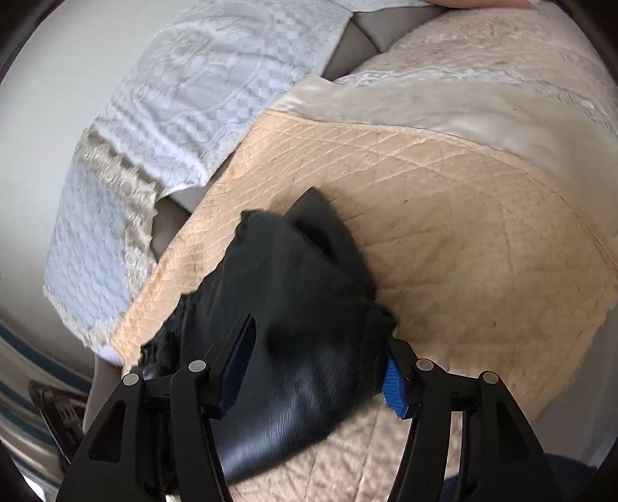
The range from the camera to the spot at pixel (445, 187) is 11.6 cm.
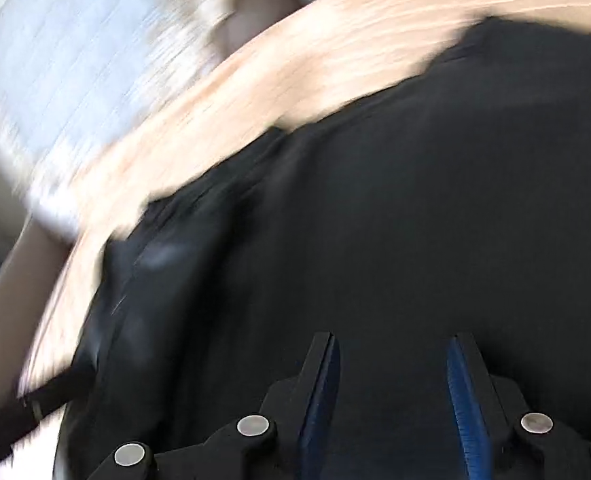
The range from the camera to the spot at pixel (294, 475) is 6.7 cm.
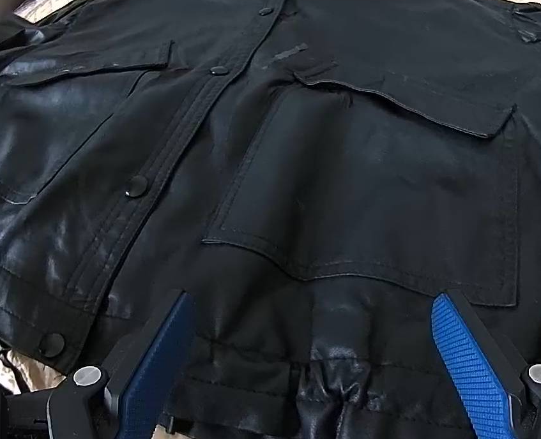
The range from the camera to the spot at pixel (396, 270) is 17.9 cm.
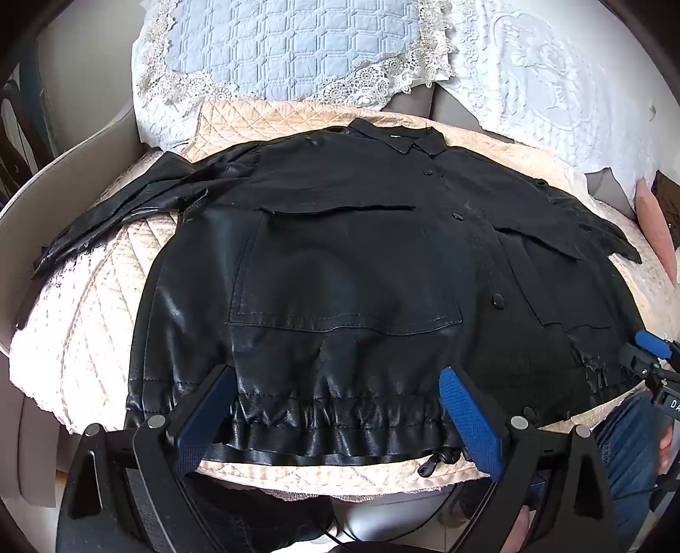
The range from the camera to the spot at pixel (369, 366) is 13.9 cm.
